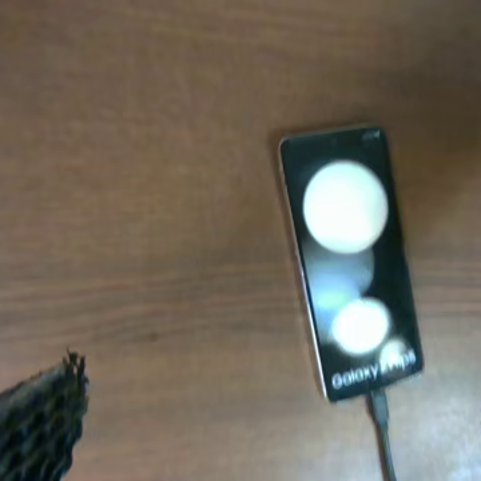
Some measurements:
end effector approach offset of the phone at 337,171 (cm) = 18.1
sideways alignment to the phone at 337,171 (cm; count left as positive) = -2.6
